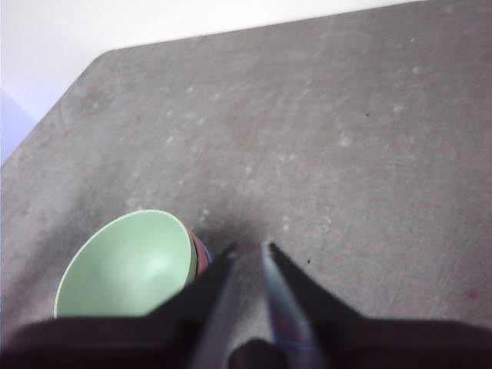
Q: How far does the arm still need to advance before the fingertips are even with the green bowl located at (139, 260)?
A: approx. 9.1 inches
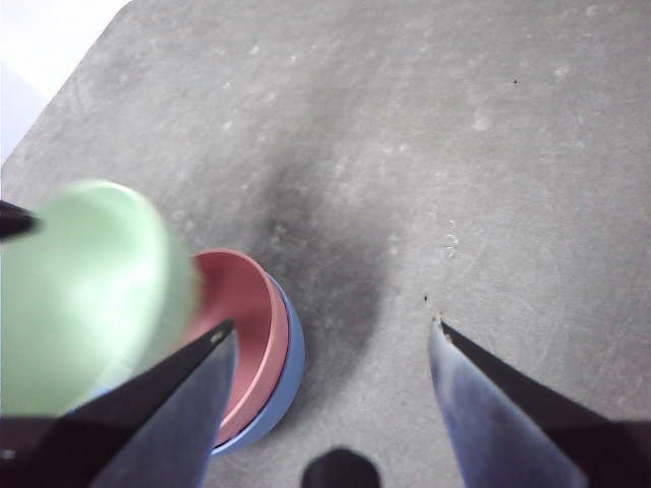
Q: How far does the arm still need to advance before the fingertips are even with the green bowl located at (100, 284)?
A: approx. 6.8 inches
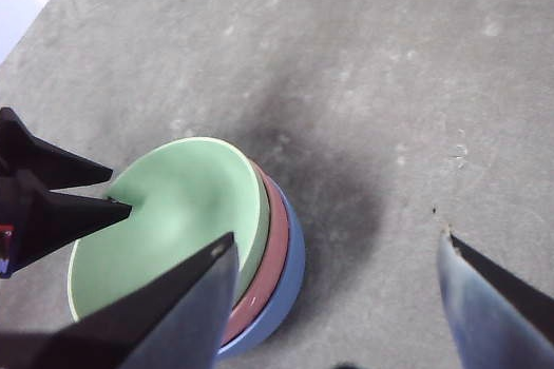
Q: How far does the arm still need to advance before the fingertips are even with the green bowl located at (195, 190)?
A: approx. 8.8 inches
